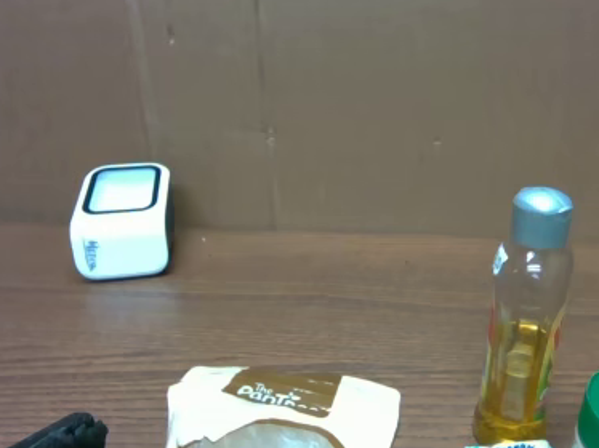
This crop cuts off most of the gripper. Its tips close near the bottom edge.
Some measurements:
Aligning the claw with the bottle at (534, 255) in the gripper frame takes 0.083 m to the right and 0.045 m down.
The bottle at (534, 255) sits 0.203 m from the gripper's fingertips.
